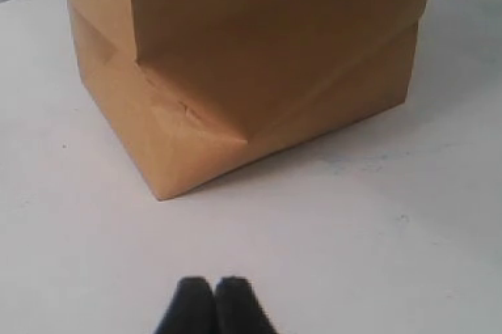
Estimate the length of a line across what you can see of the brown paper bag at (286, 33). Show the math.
Physical size: about 25.3 cm
Opposite edges: (74, 33), (416, 33)
Apparent size = 416 - 74 = 342 px
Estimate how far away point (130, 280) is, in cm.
36.3
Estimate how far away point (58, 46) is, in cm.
64.5
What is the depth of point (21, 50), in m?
0.64
